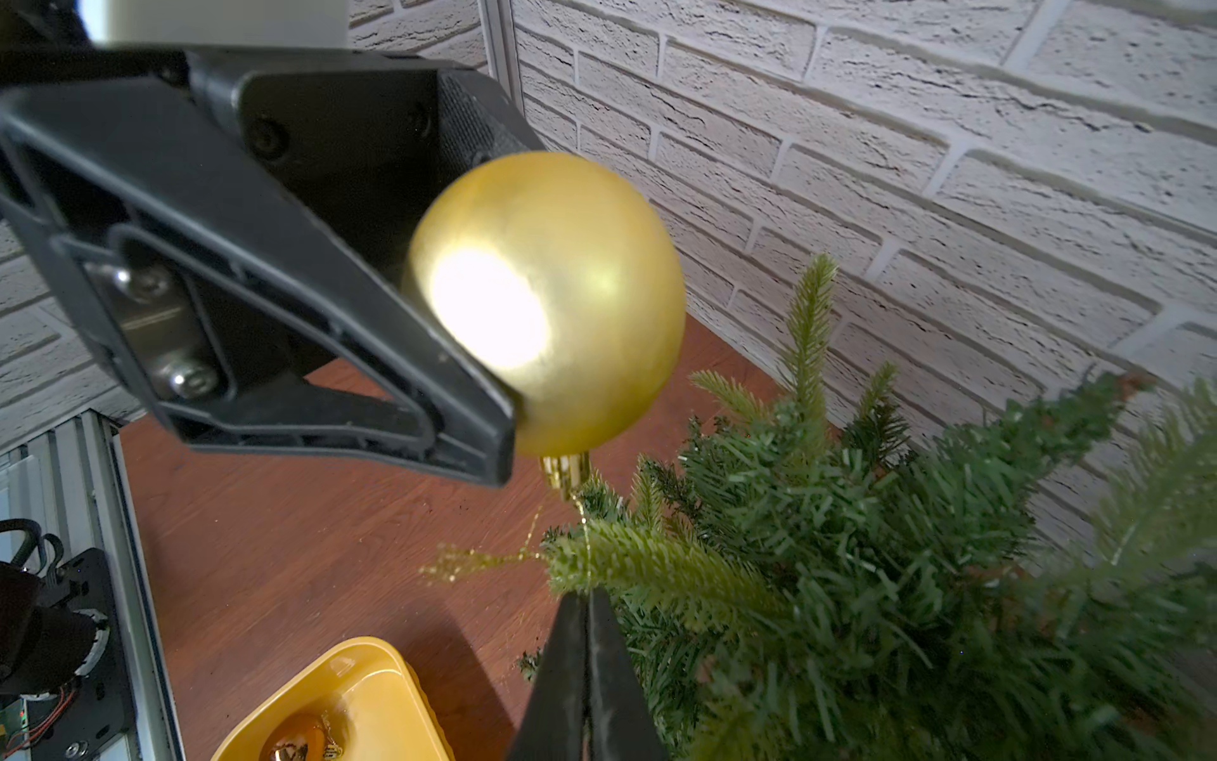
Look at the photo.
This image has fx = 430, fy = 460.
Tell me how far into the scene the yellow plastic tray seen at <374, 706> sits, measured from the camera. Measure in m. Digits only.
0.392
